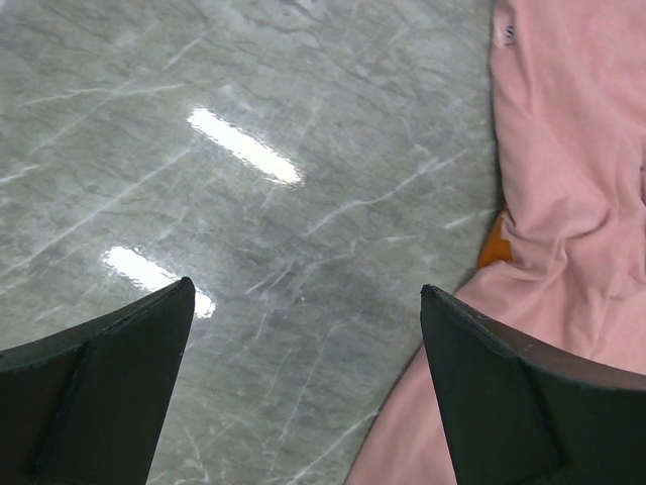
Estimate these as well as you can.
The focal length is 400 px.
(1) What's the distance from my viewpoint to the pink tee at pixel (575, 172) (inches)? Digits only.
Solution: 10.9
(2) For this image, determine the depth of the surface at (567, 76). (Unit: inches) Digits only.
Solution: 10.4
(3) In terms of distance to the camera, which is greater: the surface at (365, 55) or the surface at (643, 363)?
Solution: surface at (643, 363)
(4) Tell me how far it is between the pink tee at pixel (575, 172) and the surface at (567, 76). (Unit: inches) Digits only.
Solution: 2.6
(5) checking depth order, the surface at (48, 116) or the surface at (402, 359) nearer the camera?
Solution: surface at (48, 116)
